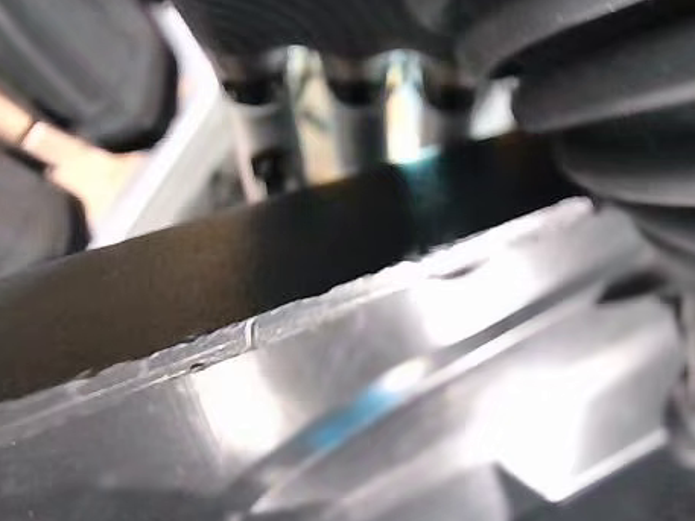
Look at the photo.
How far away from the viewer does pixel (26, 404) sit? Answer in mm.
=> 71mm
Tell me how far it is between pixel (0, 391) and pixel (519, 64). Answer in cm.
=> 9cm
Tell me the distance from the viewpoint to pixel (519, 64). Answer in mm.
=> 72mm
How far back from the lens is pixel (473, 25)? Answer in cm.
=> 8cm
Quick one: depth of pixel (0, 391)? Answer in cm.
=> 7cm
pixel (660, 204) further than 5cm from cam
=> yes
